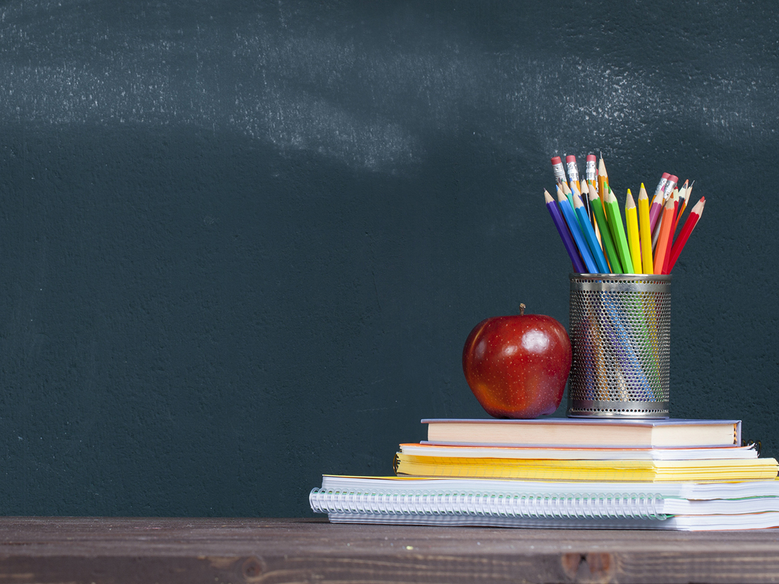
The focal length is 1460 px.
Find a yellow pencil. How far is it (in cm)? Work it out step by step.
Pixel: (644, 230)
Endpoints: (643, 183), (647, 273)
Size in pixels = sqrt((647 - 643)^2 + (273 - 183)^2) = 90 px
Actual size ≈ 6.3 cm
Depth = focal length * actual size / size in pixels = 1460 * 6.3 / 90 = 102.2 cm
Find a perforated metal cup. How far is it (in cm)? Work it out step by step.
Pixel: (620, 347)
Endpoints: (619, 417), (620, 275)
Size in pixels = sqrt((620 - 619)^2 + (417 - 275)^2) = 142 px
Actual size ≈ 10.0 cm
Depth = focal length * actual size / size in pixels = 1460 * 10.0 / 142 = 102.8 cm
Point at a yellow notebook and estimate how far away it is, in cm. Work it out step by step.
Pixel: (590, 468)
Endpoints: (397, 466), (777, 471)
Size in pixels = sqrt((777 - 397)^2 + (471 - 466)^2) = 380 px
Actual size ≈ 25.0 cm
Depth = focal length * actual size / size in pixels = 1460 * 25.0 / 380 = 96.1 cm
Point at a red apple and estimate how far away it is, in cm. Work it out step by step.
Pixel: (518, 364)
Endpoints: (468, 384), (570, 345)
Size in pixels = sqrt((570 - 468)^2 + (384 - 345)^2) = 109 px
Actual size ≈ 7.5 cm
Depth = focal length * actual size / size in pixels = 1460 * 7.5 / 109 = 100.5 cm
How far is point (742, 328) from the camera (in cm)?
120.0
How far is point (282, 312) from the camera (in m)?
1.216
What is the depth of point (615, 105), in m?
1.218
